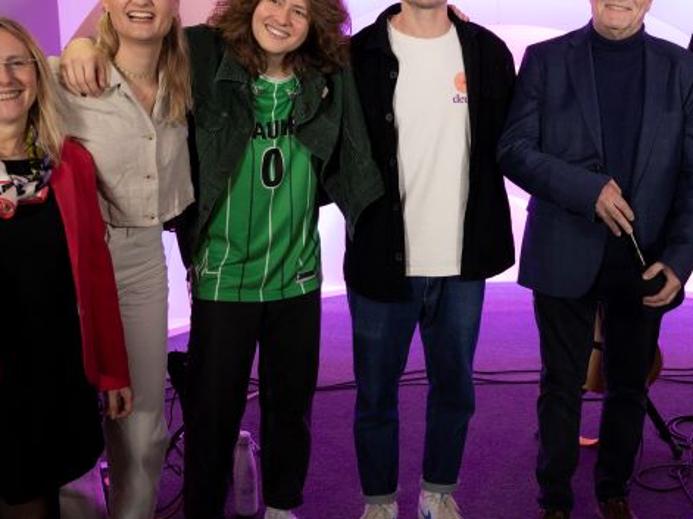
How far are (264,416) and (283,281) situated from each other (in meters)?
0.46

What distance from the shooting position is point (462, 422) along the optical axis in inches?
111

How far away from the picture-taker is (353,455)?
3.72 meters

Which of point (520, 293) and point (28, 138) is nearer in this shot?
point (28, 138)

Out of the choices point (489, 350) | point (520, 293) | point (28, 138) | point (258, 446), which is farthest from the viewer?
point (520, 293)

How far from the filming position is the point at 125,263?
2413 mm

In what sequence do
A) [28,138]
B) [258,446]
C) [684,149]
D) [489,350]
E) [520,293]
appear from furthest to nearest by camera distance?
[520,293] > [489,350] > [258,446] > [684,149] > [28,138]

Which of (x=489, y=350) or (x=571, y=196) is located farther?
(x=489, y=350)

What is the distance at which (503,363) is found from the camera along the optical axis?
4.98 m

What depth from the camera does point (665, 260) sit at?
8.25ft

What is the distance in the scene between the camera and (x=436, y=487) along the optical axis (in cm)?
290

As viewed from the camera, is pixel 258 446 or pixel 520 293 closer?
pixel 258 446

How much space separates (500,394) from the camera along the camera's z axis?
4.44 meters

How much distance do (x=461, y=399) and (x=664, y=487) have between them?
1068mm

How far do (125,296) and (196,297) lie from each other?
20 cm

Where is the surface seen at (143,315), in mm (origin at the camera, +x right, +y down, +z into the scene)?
(-547, 151, 2449)

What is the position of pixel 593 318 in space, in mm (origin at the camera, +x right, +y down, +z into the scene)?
(764, 182, 2723)

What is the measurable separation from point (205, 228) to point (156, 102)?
36cm

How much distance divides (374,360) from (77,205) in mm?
1002

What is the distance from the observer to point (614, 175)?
2.55 m

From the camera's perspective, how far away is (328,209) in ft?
20.8

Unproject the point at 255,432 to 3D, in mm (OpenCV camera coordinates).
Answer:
(-398, 762, 3956)

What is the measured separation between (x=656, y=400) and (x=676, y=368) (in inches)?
22.7
